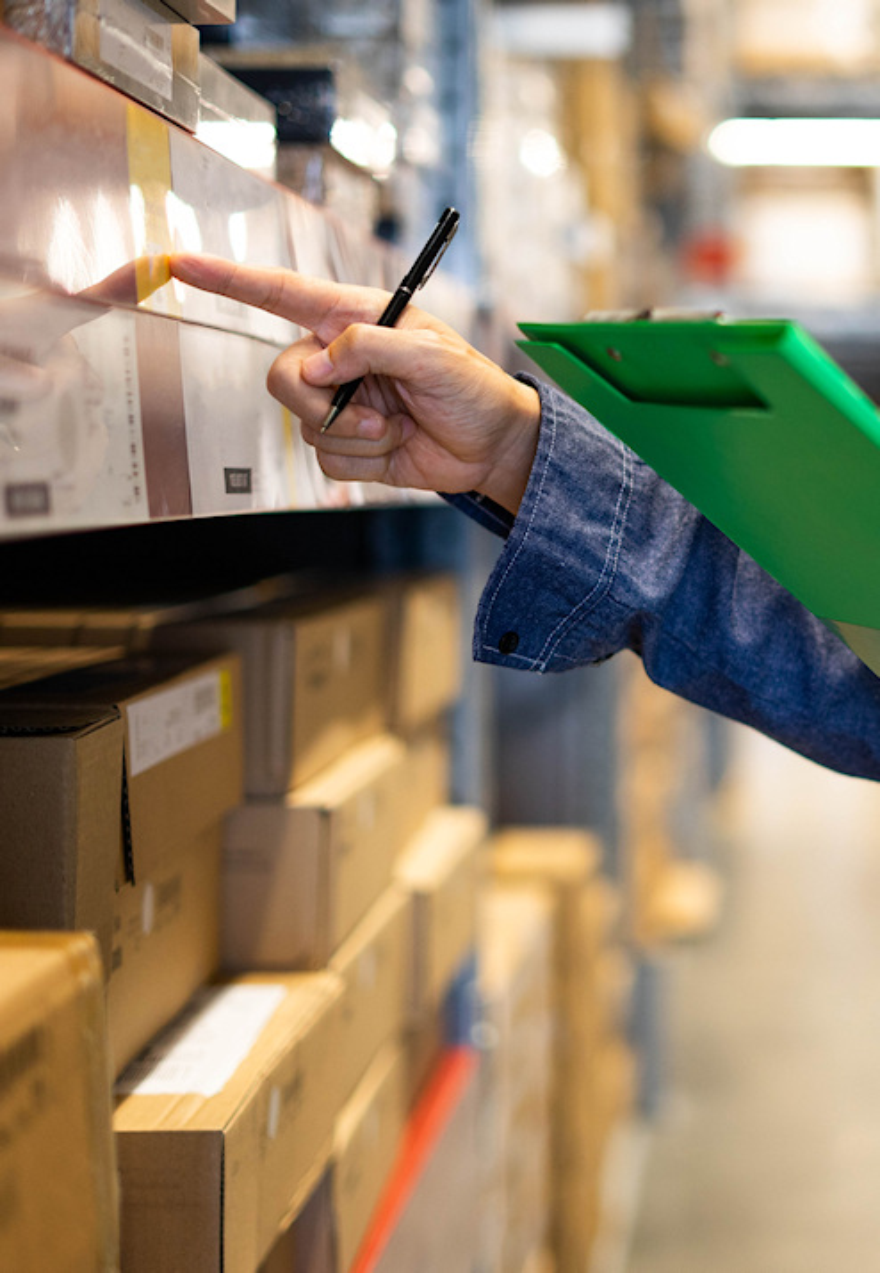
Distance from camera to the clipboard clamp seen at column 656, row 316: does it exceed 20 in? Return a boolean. true
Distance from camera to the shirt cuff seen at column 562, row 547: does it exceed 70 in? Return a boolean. false
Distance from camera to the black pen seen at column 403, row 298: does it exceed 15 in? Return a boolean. true
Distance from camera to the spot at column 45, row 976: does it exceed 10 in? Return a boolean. true
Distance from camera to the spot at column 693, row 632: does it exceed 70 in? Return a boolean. false
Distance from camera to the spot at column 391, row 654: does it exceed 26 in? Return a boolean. true
